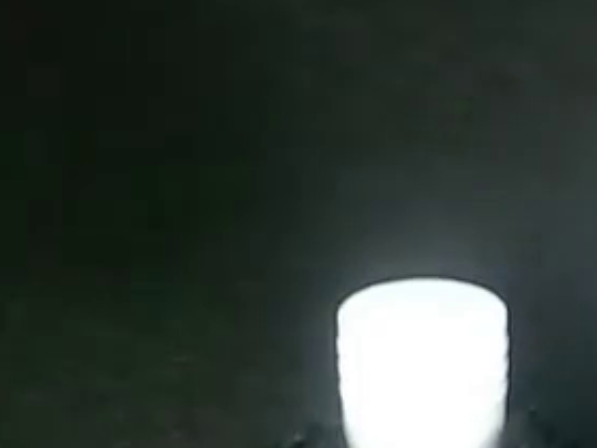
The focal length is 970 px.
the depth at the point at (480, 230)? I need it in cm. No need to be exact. Approximately 12 cm.
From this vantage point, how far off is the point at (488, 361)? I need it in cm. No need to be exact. It's 12 cm away.
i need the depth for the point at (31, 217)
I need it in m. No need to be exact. Roughly 0.13 m.
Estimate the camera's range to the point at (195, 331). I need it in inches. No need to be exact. That's 5 in.
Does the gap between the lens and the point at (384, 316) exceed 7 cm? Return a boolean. true
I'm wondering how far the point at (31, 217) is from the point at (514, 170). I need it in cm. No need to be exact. approx 6 cm
